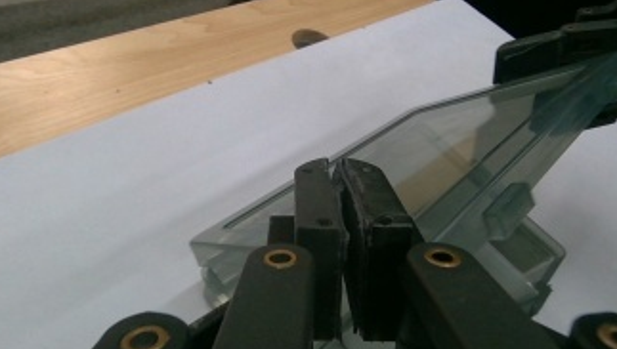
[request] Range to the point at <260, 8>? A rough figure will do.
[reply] Somewhere near 45 cm.
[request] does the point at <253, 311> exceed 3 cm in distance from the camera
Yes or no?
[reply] Yes.
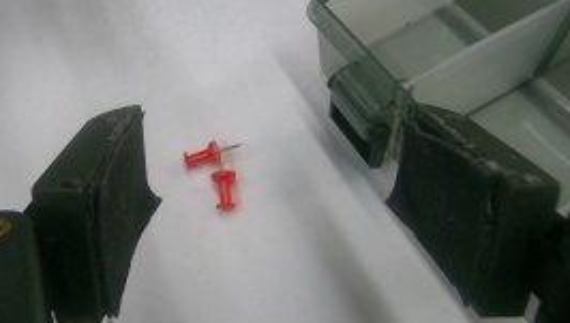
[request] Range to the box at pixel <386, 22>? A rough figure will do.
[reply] Somewhere near 19 cm.
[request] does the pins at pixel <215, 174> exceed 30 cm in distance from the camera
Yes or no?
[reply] No.
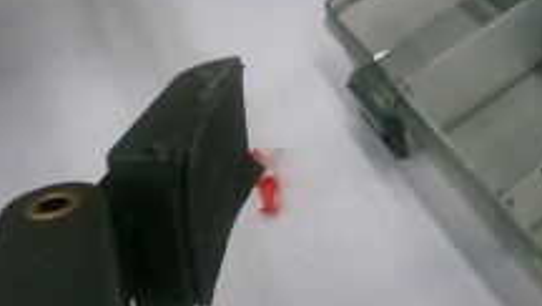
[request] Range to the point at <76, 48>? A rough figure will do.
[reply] Somewhere near 30 cm.
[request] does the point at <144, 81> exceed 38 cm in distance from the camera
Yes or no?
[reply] No.
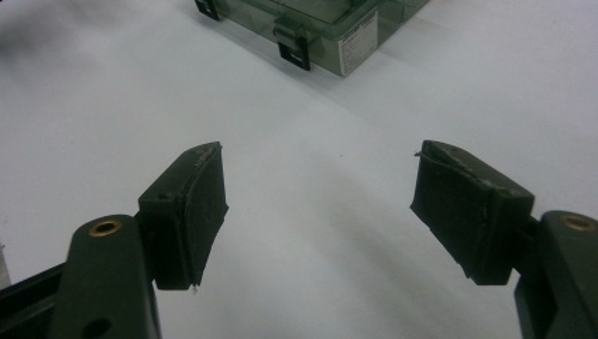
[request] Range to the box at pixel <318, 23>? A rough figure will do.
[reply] Somewhere near 18 cm.
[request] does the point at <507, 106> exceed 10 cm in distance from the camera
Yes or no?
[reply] Yes.
